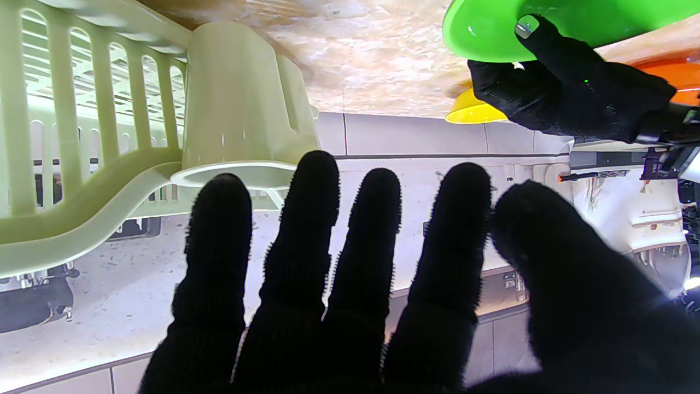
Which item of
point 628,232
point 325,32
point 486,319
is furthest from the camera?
point 628,232

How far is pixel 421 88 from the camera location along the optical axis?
514 millimetres

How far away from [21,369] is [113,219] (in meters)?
0.486

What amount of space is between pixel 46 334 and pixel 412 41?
64.5cm

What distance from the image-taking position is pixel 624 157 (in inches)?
88.75

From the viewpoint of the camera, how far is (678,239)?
2.546m

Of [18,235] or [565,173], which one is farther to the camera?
[565,173]

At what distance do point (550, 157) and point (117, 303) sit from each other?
1.243 meters

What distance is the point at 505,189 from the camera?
91.7 cm

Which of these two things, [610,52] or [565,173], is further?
[565,173]

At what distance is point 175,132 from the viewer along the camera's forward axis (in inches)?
8.18

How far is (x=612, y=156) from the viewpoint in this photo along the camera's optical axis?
2.169 metres

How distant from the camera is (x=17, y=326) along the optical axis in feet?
1.342

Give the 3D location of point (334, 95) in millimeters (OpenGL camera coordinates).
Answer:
(-5, 175, -519)

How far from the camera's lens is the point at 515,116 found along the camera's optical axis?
0.278 m

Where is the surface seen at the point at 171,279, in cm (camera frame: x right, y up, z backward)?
(-29.9, -15.0, -53.6)

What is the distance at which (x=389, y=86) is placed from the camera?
490 mm

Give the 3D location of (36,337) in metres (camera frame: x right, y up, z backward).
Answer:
(-0.438, -0.206, -0.424)

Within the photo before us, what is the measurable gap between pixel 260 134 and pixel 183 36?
0.305ft

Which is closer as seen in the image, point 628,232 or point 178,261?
point 178,261

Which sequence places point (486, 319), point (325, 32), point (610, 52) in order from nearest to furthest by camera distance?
point (325, 32), point (610, 52), point (486, 319)

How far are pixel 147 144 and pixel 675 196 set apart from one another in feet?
12.413
